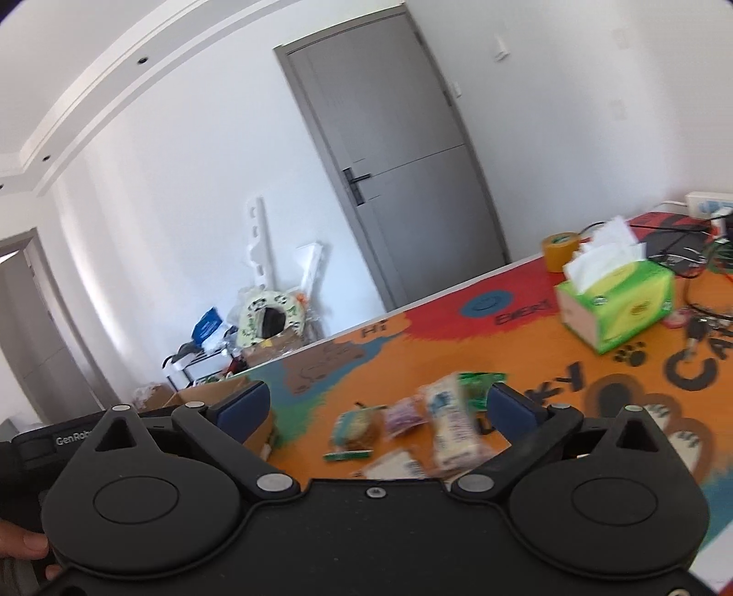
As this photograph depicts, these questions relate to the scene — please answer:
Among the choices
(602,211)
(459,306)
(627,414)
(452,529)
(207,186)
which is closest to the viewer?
(452,529)

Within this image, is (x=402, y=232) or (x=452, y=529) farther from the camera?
(x=402, y=232)

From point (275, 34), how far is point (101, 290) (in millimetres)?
2234

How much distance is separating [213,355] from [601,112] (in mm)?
2280

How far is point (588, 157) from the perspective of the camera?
83.2 cm

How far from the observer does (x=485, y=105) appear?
1.380 metres

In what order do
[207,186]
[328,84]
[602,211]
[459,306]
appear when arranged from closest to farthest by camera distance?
[459,306]
[602,211]
[328,84]
[207,186]

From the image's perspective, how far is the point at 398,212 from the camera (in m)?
1.961

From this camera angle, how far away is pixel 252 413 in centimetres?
11.4

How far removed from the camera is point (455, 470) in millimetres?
270

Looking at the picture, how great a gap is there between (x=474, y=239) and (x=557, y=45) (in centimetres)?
140.4

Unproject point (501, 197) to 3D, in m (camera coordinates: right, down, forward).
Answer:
(0.702, -0.581, 1.748)

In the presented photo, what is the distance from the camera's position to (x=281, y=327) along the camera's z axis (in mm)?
1876

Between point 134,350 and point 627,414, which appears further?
point 134,350

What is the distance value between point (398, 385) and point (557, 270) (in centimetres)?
34.8

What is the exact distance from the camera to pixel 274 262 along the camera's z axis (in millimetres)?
2022

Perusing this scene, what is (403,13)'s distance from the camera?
5.059 feet

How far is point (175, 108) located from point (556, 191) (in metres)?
2.224

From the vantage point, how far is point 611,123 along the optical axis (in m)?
0.647

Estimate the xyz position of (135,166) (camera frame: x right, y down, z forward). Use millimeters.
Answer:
(-1630, -927, 1781)

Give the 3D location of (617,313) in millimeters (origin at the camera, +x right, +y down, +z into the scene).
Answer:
(257, 12, 297)

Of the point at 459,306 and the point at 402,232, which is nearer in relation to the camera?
the point at 459,306

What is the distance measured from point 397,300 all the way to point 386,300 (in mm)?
72
